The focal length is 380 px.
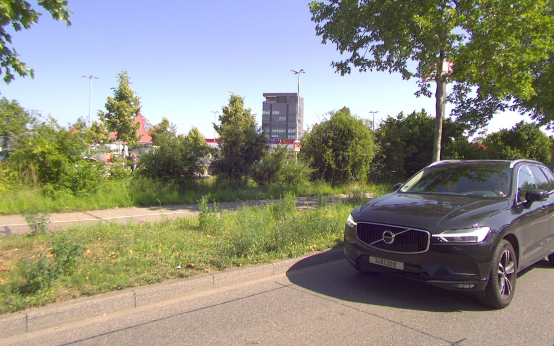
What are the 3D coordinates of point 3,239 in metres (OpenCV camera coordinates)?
(-4.54, 1.06, 6.03)

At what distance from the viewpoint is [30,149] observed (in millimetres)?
11499

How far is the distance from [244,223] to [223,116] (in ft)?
61.6

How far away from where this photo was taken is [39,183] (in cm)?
1140

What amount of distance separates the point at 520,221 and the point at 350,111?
17117 millimetres

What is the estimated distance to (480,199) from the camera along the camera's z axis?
15.8ft

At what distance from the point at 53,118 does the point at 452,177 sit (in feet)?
39.9

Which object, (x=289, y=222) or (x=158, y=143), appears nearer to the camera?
(x=289, y=222)

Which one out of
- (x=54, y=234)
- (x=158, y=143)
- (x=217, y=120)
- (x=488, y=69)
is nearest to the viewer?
(x=54, y=234)

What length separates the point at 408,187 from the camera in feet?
20.0

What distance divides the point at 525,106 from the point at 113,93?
85.7 feet

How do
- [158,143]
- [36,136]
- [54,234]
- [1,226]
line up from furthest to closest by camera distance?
[158,143], [36,136], [1,226], [54,234]

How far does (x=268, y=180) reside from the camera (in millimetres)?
18311

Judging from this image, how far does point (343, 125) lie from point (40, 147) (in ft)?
46.0

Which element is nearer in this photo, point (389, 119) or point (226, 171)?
point (226, 171)

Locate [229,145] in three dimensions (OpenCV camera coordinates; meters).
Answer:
(-2.18, -1.19, 17.04)

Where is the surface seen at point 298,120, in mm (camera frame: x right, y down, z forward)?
(2589, -6165, 46459)

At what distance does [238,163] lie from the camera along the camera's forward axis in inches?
658

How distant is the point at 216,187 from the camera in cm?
1574

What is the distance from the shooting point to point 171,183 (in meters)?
14.2

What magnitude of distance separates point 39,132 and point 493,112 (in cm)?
2510

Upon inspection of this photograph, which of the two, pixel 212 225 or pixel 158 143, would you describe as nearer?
pixel 212 225

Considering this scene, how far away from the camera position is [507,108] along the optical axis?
2472 centimetres
